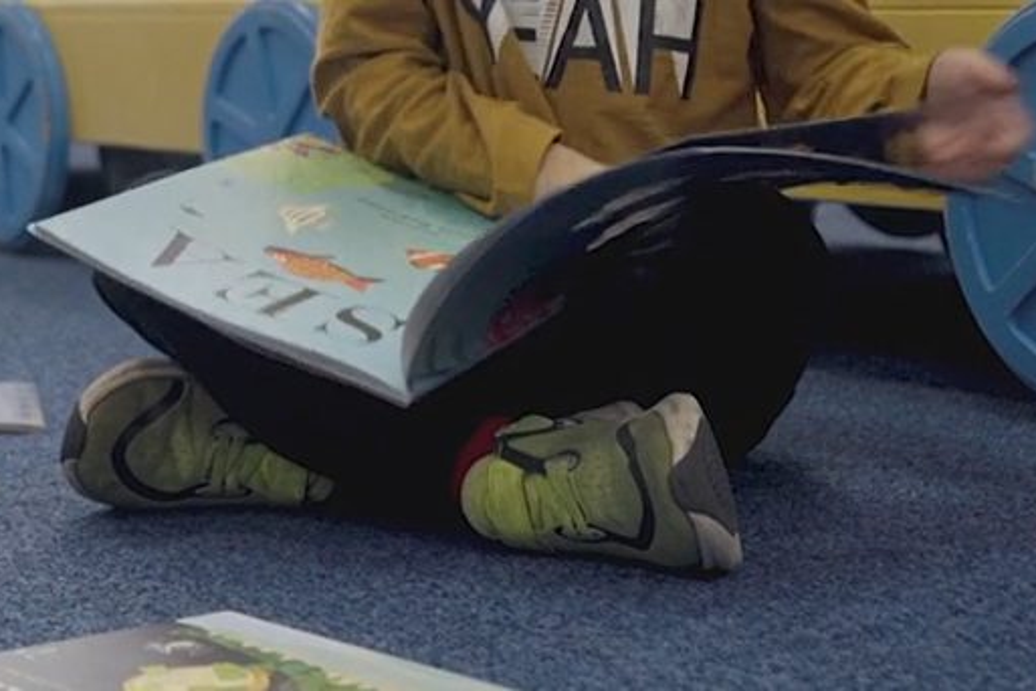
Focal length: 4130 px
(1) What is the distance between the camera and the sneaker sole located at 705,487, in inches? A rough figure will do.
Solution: roughly 85 inches
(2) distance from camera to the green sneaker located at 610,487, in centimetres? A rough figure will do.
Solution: roughly 218 centimetres
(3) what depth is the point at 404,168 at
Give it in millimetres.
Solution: roughly 2363 millimetres
